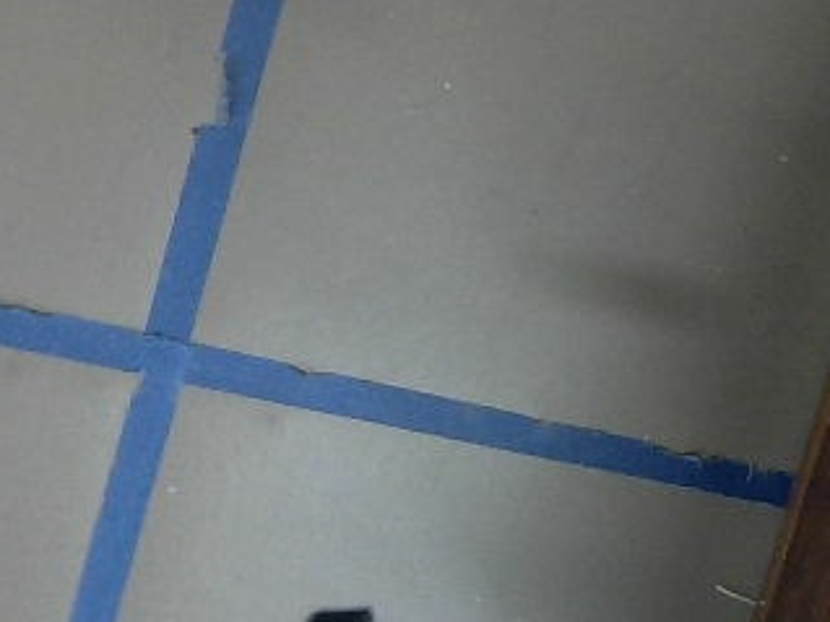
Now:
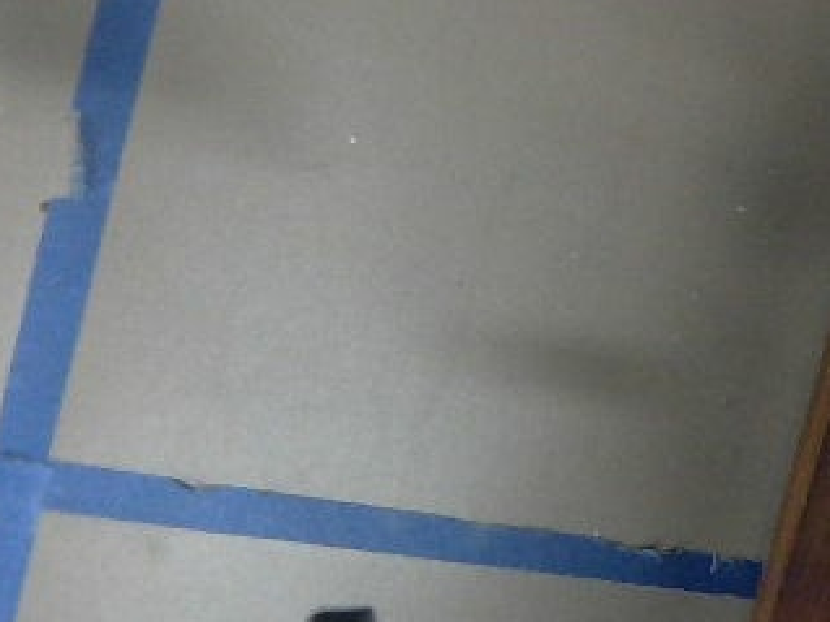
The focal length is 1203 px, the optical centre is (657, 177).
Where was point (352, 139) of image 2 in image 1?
[447, 83]
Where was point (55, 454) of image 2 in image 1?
[196, 337]
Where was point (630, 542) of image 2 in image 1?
[676, 448]
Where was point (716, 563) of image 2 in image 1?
[753, 472]
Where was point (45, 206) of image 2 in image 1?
[195, 131]
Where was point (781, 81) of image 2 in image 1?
[822, 47]
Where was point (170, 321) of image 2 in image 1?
[292, 231]
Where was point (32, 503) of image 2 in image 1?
[176, 377]
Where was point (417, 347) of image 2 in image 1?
[496, 265]
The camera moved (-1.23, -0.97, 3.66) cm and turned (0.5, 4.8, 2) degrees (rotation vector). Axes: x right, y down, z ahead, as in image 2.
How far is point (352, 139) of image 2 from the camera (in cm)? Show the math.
Match in image 1: (447, 83)
Lens distortion: small
Corrected for the turn = (447, 83) rotated by (-0.5, -4.8, -2) degrees = (338, 101)
Disparity in y = 101 - 139 = -38 px
Pixels from centre = 101 - 177 = -76 px
Depth = (focal length * move down - pixels from centre * move ahead) / disparity = (1203 * (-0.97) - (-76) * 3.66) / (-38) = (-1166.91 - (-278.16)) / (-38) = -888.75 / (-38) = 23.4 cm
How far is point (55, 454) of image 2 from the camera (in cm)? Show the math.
Match in image 1: (196, 337)
Lens distortion: small
Corrected for the turn = (196, 337) rotated by (-0.5, -4.8, -2) degrees = (82, 372)
Disparity in y = 372 - 454 = -82 px
Pixels from centre = 372 - 177 = 195 px
Depth = (focal length * move down - pixels from centre * move ahead) / disparity = (1203 * (-0.97) - 195 * 3.66) / (-82) = (-1166.91 - 713.7) / (-82) = -1880.61 / (-82) = 22.9 cm
